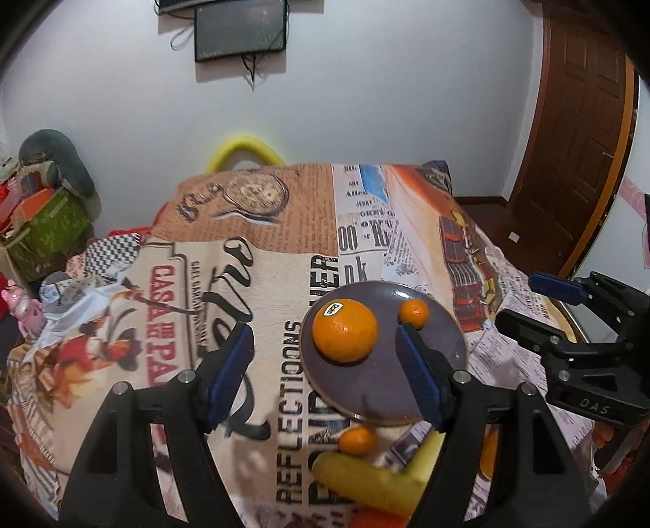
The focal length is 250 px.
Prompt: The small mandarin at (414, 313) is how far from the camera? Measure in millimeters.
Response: 280 millimeters

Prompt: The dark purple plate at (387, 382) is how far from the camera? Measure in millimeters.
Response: 234 millimeters

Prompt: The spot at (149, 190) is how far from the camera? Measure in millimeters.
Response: 1036 millimeters

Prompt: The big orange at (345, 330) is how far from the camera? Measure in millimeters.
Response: 227 millimeters

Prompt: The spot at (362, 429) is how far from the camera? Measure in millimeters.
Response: 179 millimeters

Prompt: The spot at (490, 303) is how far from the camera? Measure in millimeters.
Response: 311 millimeters

